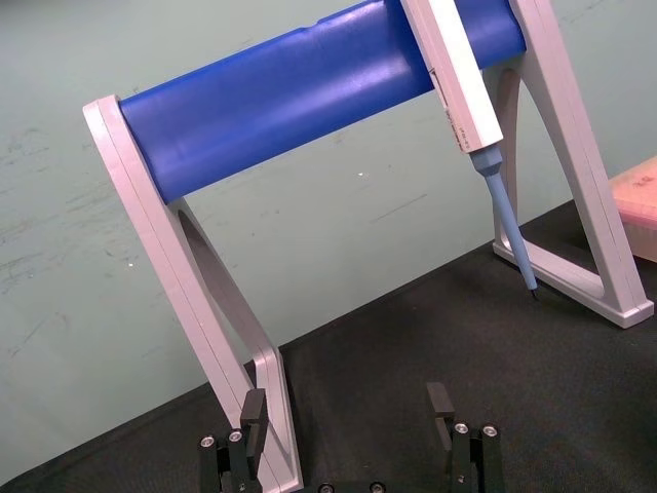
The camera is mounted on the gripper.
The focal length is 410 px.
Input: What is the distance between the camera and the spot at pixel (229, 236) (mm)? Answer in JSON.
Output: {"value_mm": 667}
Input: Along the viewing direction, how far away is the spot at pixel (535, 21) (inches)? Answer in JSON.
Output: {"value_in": 10.1}
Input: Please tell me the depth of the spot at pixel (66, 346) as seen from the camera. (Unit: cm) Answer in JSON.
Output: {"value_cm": 67.1}
